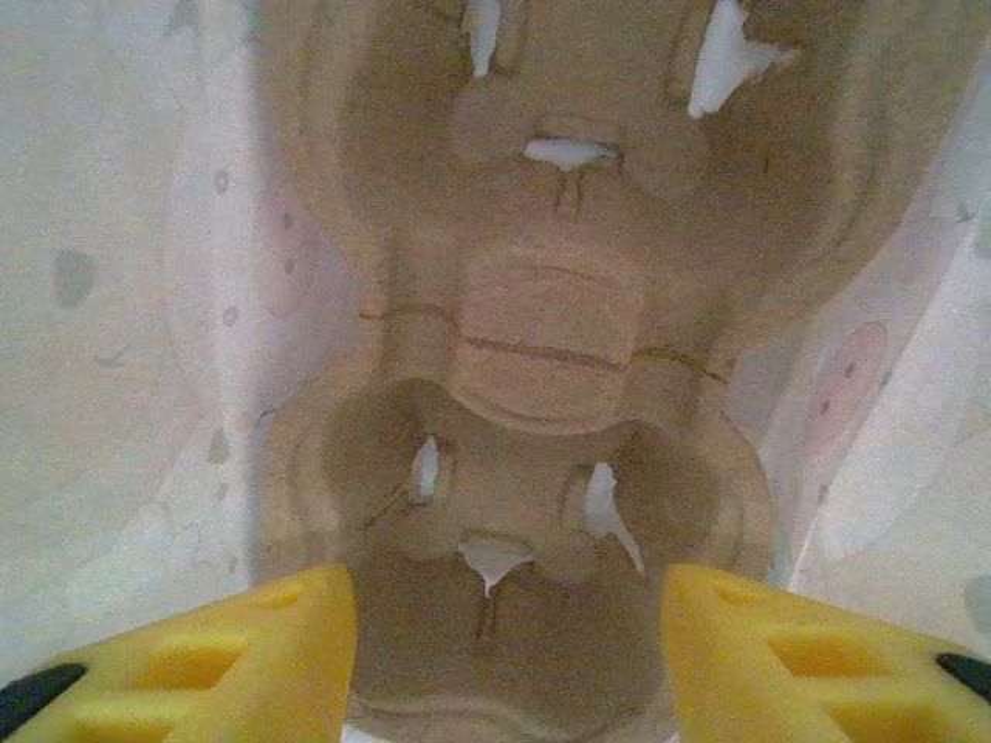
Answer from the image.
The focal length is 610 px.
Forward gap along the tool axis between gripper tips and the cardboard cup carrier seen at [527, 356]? 0.03 m or so.
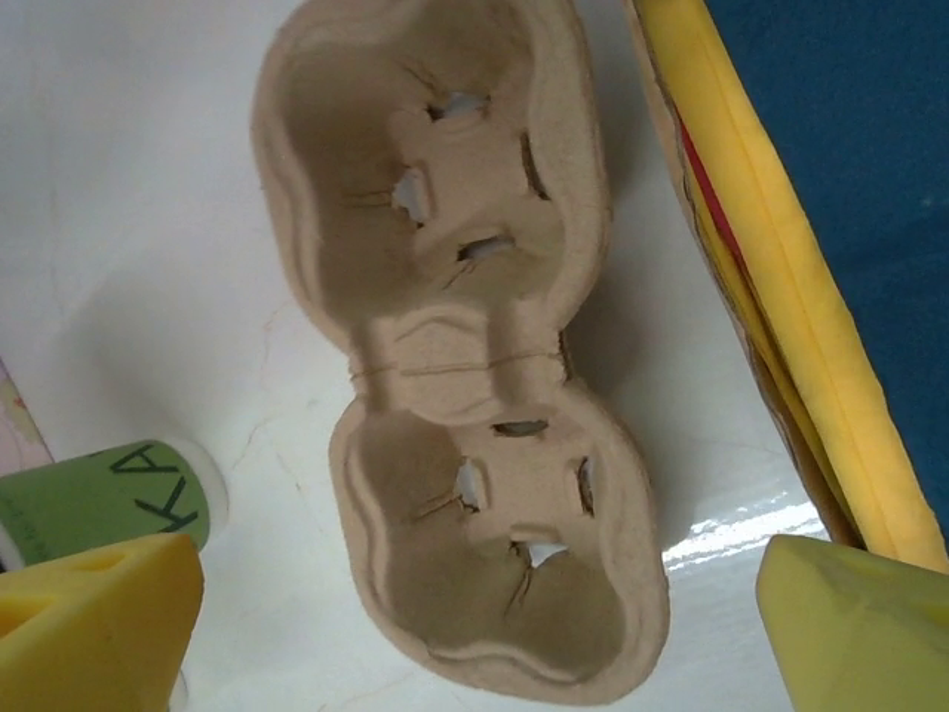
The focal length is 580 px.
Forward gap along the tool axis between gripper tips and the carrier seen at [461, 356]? 0.08 m or so.
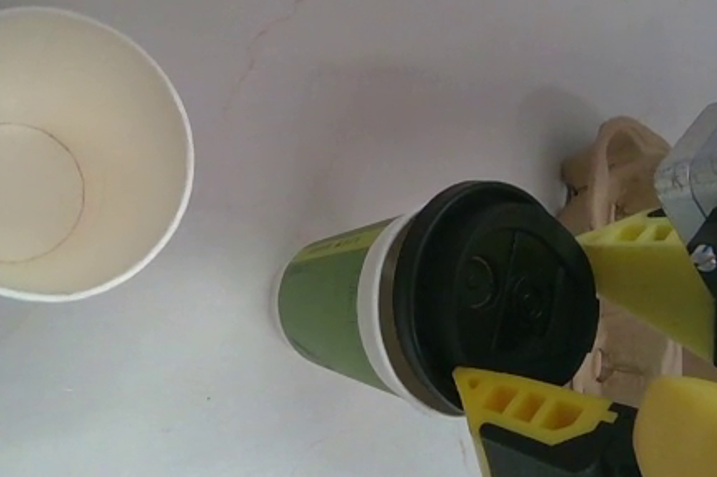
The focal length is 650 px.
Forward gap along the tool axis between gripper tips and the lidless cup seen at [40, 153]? 0.19 m or so.
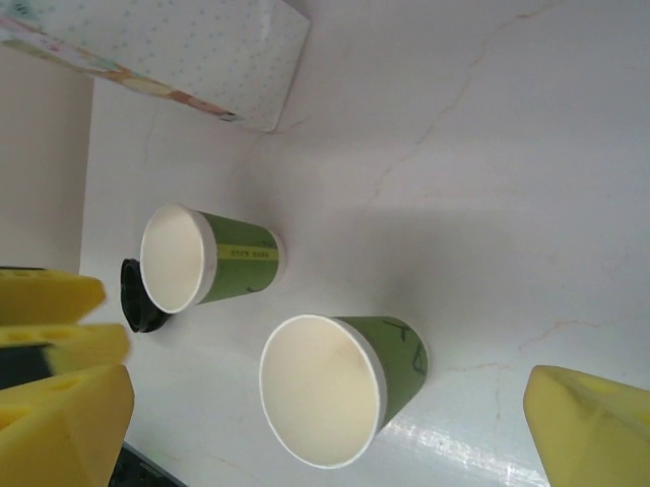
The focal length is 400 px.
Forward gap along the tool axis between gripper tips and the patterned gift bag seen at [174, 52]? 0.26 m or so.
